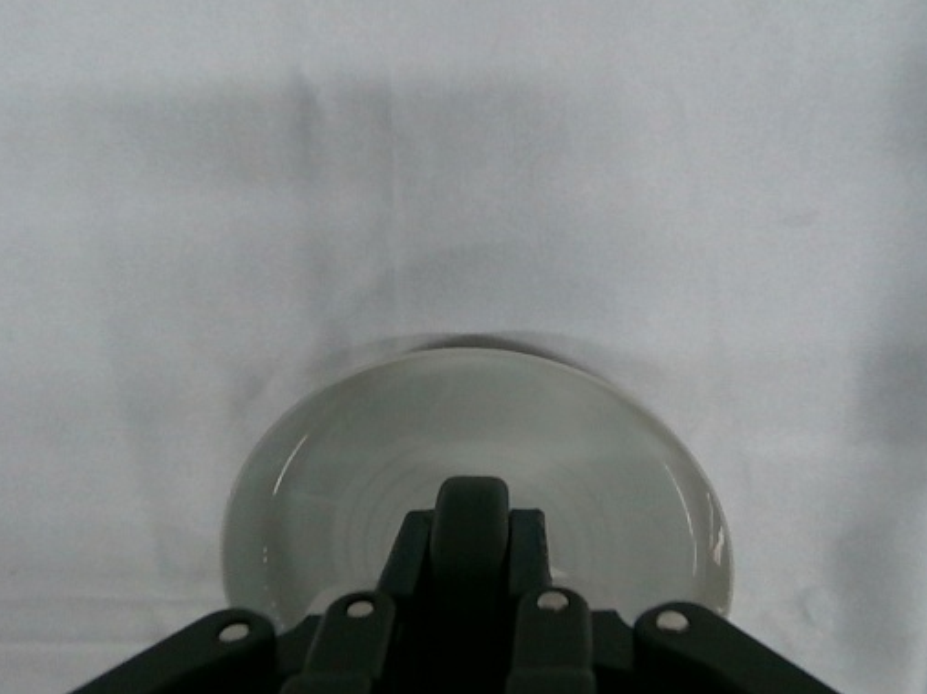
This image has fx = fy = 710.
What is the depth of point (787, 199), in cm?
22.7
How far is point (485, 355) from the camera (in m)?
0.242
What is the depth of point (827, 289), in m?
0.236
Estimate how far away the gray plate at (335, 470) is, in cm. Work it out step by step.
Physical size: about 17.1 cm
Edges: (234, 486), (707, 481)
Apparent size = sqrt((707 - 234)^2 + (486 - 481)^2) = 473 px
Depth = focal length * physical size / apparent size = 710 * 17.1 / 473 = 25.7 cm
